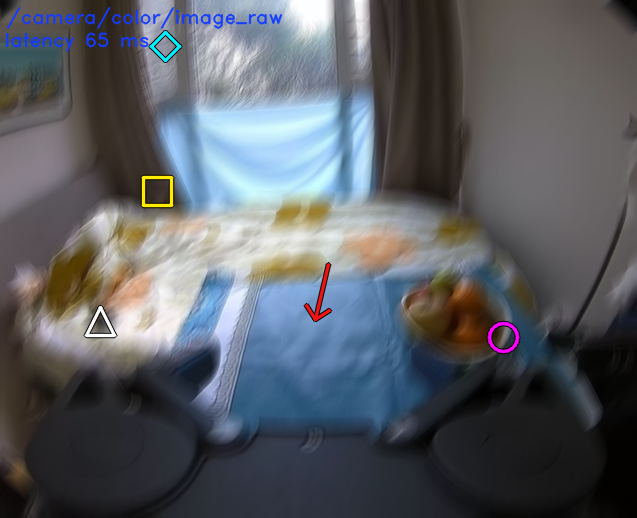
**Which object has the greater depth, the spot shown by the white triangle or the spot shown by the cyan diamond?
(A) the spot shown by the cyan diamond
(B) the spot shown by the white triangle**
(A)

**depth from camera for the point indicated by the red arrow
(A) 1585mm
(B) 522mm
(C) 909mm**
(B)

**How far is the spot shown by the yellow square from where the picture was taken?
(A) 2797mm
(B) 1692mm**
(B)

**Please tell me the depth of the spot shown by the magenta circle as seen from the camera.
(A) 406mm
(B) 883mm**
(A)

